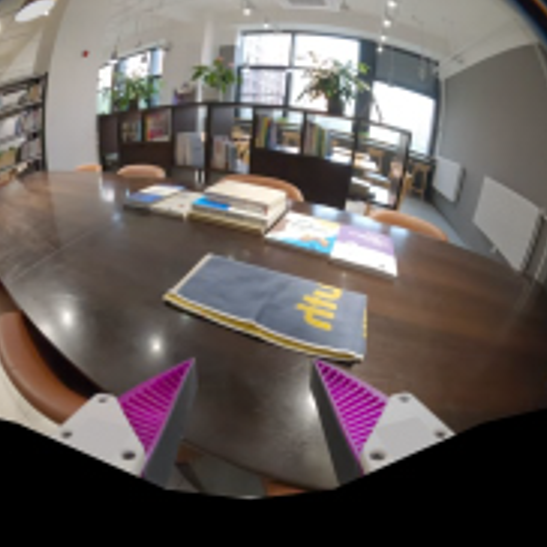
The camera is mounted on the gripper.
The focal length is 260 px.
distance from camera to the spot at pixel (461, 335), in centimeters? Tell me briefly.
Around 46.6cm.
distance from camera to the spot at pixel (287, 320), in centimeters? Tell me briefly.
Around 44.6cm.
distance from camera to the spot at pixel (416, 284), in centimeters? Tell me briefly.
Around 62.3cm.
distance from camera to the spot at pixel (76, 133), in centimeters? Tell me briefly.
Around 251.7cm.
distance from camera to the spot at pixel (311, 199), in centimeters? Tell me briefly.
Around 183.5cm.
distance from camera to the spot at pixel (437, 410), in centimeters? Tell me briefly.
Around 31.4cm.
